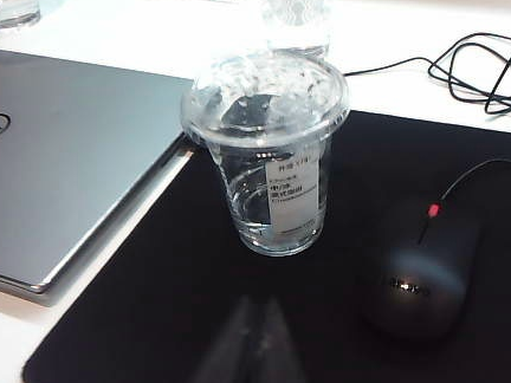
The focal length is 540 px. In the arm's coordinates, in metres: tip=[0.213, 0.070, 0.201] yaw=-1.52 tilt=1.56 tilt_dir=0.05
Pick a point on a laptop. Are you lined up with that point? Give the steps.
Laptop: at (43, 143)
Spot straight below the gripper: below the picture
Gap right in the picture ~ -0.213 m
Gap up in the picture ~ 0.281 m
Picture right, in the arm's axes = (cos(yaw), sin(yaw)) = (cos(-1.52), sin(-1.52)) = (0.051, -0.999)
Picture up, in the arm's axes = (-sin(yaw), cos(yaw)) = (0.999, 0.051)
Move = gap right * picture right + gap up * picture up = -0.213 * (0.051, -0.999) + 0.281 * (0.999, 0.051) = (0.270, 0.227) m
Goal = tip + move = (0.213, 0.070) + (0.270, 0.227) = (0.483, 0.297) m
Length of the move = sqrt(0.270**2 + 0.227**2) = 0.353 m
Lined up (within 0.02 m)? 0.353 >= 0.02, so no
